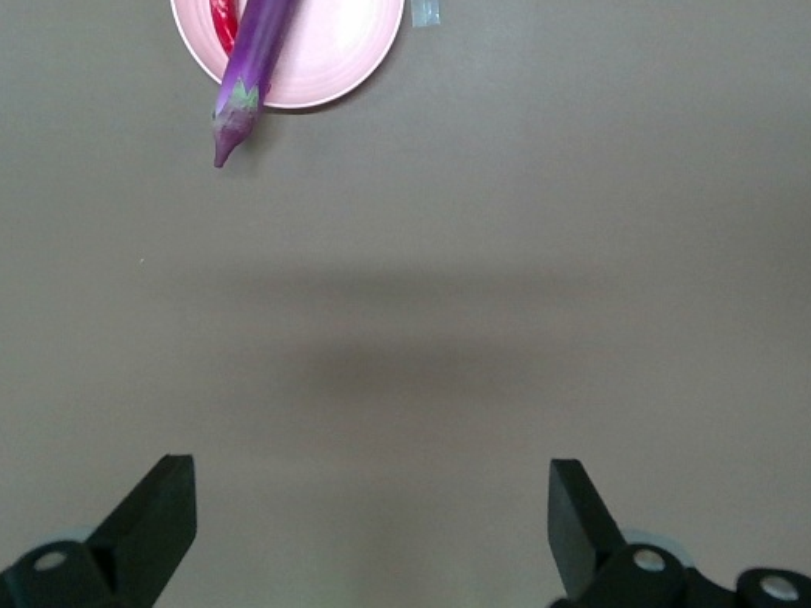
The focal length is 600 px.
Query: Report fingertip-to-pink plate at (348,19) range.
Result: 445 millimetres.
